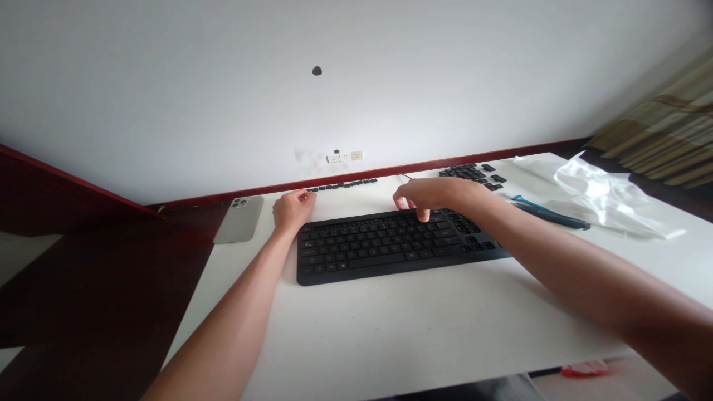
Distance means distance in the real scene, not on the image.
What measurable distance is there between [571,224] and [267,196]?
64.5cm

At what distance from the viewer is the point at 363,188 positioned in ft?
1.463

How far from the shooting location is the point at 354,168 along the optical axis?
4.441ft

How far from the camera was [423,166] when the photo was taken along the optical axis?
4.884 feet

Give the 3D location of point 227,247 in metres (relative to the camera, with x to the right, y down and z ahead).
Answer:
(-0.250, 0.130, 0.358)

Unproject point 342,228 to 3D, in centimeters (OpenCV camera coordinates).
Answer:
(-0.9, 7.5, 33.5)

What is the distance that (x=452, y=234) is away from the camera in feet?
1.022

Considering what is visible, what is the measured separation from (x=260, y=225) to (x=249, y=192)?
136.7 cm

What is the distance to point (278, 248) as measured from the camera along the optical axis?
29.5cm

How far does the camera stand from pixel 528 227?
0.657ft

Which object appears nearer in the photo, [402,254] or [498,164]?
[402,254]

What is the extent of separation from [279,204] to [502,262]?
1.352 feet

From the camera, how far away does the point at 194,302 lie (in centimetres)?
28.5

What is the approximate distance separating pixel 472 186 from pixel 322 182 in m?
1.501

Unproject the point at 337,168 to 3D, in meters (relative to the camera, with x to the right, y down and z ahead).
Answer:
(-0.078, -0.313, 1.320)

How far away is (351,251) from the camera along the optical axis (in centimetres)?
30.4

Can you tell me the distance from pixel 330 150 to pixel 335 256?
3.705 feet

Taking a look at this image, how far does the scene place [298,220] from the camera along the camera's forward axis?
335mm

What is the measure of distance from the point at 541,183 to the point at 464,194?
366 millimetres
